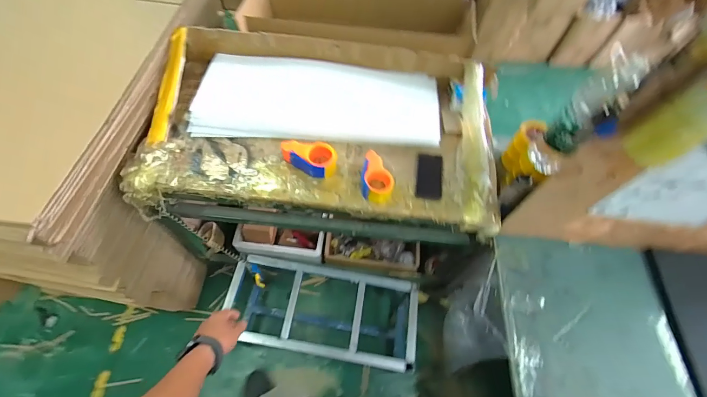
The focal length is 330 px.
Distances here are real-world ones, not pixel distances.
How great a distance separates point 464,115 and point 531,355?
712 mm

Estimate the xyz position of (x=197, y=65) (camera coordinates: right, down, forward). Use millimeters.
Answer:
(-536, -458, 1126)

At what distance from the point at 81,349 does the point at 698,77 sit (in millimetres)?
2057

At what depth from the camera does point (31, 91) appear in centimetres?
114.3

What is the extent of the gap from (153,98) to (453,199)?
955 millimetres

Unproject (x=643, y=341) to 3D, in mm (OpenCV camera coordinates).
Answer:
(787, 387, 891)

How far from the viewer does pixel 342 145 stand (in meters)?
1.029

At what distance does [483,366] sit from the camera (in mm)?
1288

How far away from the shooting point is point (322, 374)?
4.517 feet

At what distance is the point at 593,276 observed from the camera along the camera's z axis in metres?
1.013

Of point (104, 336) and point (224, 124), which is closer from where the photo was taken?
point (224, 124)

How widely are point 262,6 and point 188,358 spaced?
1.216m

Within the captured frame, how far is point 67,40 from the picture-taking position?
1.179m

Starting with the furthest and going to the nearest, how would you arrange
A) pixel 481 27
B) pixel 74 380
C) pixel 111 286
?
1. pixel 481 27
2. pixel 74 380
3. pixel 111 286

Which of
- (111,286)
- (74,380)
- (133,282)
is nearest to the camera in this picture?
(111,286)

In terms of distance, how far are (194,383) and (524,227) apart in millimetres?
880

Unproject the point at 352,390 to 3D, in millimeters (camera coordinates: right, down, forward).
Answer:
(-6, 792, 1354)

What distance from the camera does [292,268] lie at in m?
1.258

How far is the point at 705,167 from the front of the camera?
2.445ft

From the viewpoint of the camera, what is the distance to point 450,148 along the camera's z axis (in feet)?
3.426

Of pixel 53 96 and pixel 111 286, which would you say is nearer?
pixel 111 286

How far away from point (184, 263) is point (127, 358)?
459mm

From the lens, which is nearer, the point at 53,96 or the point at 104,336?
the point at 53,96
